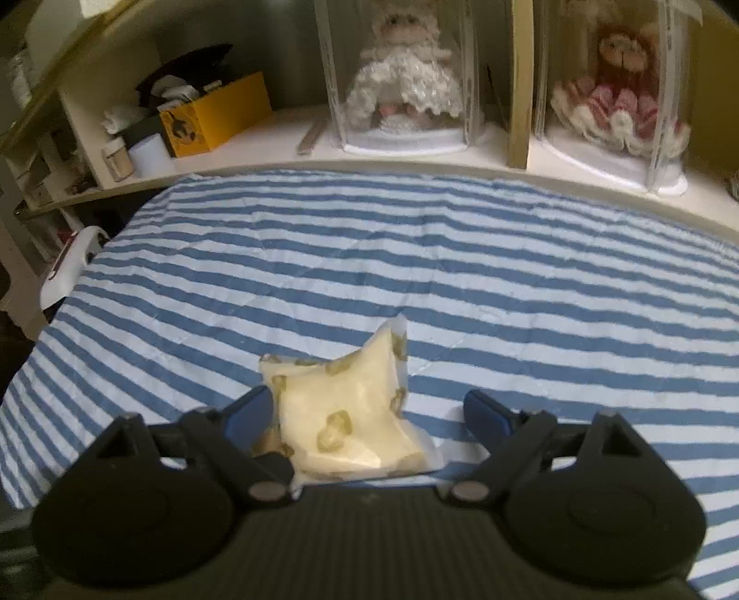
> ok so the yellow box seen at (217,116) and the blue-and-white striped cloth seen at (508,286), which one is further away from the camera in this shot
The yellow box.
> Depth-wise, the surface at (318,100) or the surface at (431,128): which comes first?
The surface at (431,128).
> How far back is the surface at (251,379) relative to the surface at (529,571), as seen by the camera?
15.9 centimeters.
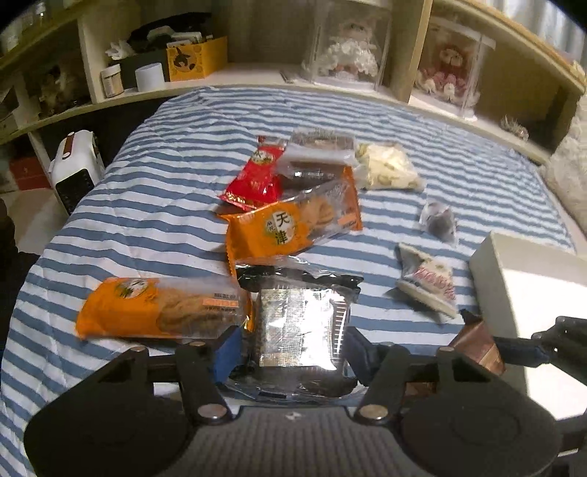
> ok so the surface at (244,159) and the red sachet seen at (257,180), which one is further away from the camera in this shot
The surface at (244,159).
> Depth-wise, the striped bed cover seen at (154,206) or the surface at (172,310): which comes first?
The surface at (172,310).
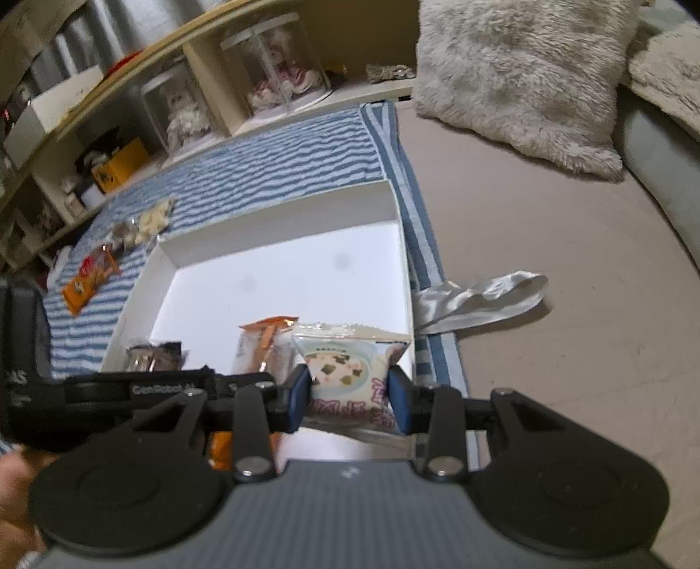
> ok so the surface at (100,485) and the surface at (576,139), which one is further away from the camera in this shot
The surface at (576,139).
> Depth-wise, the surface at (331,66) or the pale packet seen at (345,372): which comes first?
The pale packet seen at (345,372).
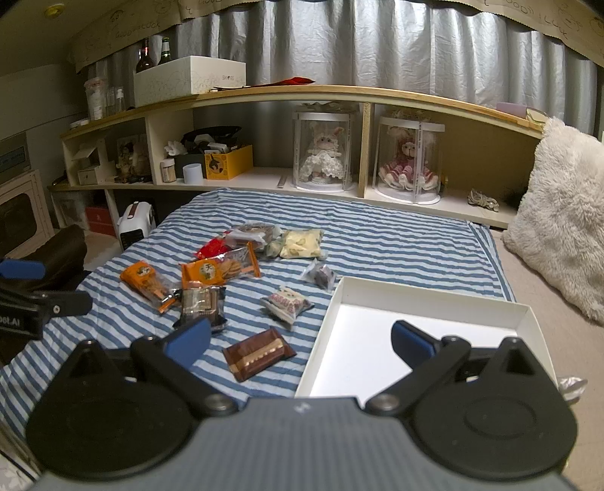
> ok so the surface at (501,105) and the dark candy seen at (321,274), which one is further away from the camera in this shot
The surface at (501,105).
